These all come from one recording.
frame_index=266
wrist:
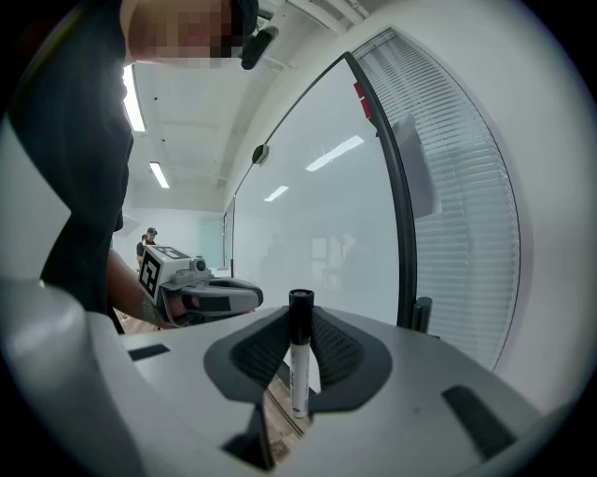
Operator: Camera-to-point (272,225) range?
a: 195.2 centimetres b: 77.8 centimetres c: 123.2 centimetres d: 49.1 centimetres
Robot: d
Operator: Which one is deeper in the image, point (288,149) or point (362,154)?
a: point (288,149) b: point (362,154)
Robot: a
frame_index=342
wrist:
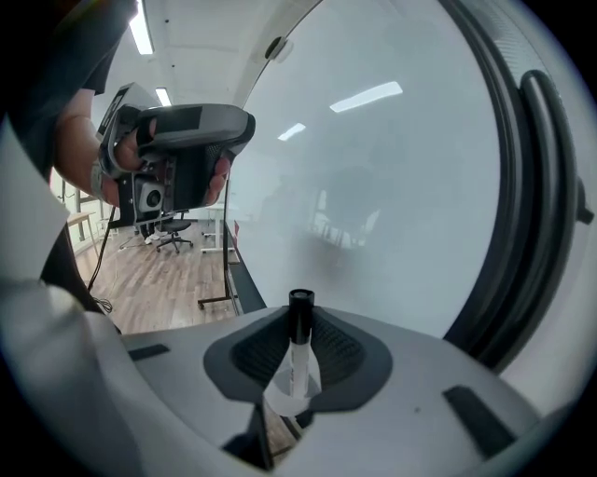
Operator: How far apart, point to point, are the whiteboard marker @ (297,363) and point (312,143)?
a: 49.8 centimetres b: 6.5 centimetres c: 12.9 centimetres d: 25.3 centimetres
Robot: d
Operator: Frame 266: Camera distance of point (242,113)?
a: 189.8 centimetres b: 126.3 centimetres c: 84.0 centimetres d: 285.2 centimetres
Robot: a
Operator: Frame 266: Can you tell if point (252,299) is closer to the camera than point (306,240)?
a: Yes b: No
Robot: a
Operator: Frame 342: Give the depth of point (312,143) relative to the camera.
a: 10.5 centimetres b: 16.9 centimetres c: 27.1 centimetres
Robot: b
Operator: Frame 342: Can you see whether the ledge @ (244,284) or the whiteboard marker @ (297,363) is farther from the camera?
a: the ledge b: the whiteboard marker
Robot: a
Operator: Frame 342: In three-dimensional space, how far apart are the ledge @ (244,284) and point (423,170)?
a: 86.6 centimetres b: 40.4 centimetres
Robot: b
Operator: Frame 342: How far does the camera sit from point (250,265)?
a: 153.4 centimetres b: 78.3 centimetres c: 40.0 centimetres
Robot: c
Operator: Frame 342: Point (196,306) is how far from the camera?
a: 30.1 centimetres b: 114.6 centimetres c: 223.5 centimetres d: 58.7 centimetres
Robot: b
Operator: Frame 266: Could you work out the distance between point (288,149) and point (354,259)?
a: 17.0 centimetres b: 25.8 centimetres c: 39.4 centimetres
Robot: c
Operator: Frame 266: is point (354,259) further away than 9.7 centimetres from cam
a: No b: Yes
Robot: b
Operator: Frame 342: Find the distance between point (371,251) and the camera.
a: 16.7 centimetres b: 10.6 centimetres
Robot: b
